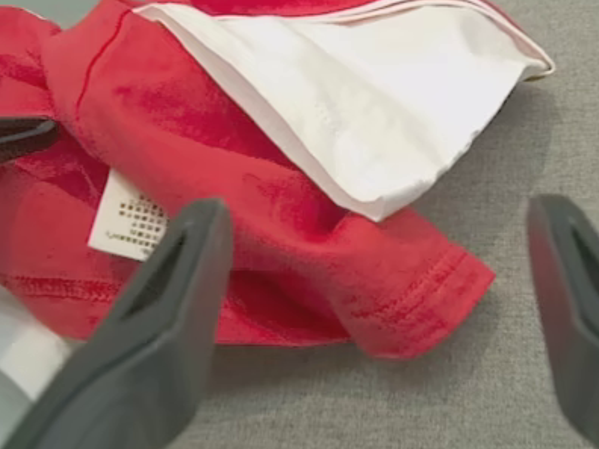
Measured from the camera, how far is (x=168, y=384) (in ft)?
0.29

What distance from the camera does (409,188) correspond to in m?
0.23

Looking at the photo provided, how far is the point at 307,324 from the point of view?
0.23 m

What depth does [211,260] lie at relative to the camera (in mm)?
101

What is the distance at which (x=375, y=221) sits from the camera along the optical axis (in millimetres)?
223

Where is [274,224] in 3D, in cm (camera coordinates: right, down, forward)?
(-0.7, 0.0, 22.1)

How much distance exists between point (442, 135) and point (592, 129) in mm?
86

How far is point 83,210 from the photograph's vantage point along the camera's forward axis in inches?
9.44

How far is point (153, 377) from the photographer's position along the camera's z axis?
86mm

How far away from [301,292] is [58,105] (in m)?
0.11

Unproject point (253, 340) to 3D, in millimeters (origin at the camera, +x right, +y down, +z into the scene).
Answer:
(-13, 35, 229)

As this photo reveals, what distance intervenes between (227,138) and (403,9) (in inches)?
3.79

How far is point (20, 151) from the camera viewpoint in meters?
0.24

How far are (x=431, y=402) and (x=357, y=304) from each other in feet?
0.13

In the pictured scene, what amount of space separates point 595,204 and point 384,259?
9.7 centimetres

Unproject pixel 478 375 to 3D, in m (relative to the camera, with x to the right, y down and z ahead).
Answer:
(0.055, 0.046, 0.230)

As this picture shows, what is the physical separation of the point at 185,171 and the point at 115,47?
59mm

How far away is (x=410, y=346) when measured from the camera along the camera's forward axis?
8.57 inches
